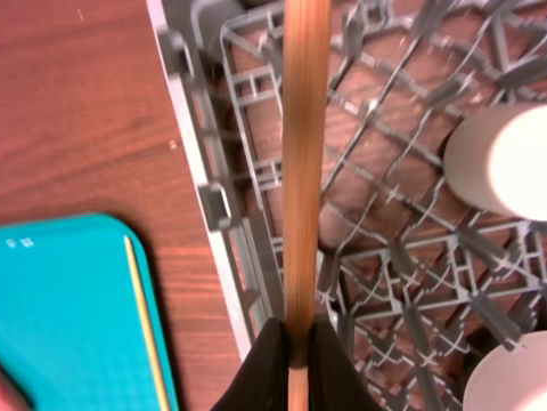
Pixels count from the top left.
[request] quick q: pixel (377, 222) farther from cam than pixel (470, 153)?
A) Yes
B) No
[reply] A)
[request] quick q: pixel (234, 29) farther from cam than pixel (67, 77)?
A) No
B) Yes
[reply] A)
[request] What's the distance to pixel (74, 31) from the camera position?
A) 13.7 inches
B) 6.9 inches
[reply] A)
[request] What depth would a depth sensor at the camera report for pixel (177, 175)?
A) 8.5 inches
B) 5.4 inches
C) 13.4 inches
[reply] C)
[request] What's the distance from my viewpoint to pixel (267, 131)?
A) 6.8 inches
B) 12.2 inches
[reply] B)
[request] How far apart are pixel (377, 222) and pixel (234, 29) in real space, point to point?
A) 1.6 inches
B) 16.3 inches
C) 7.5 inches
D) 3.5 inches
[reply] C)
